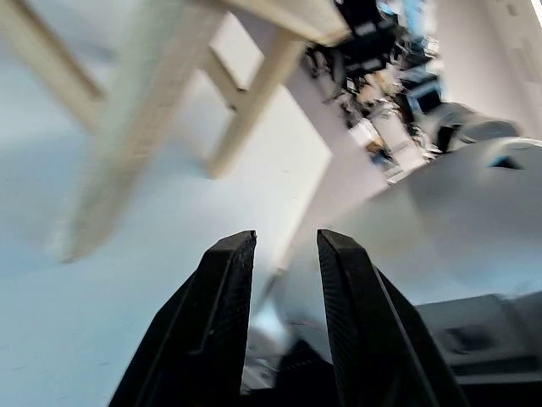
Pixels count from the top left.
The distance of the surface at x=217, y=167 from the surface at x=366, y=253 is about 12.0 inches.
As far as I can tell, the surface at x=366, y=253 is 2.9 inches from the camera.
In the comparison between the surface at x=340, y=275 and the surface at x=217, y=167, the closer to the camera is the surface at x=340, y=275.
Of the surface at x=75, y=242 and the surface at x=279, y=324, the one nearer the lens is the surface at x=75, y=242.
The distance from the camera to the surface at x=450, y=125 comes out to 14.3 inches.
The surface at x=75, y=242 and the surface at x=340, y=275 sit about 8.1 inches from each other.
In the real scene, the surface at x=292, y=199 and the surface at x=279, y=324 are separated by 9.4 inches, point to point.
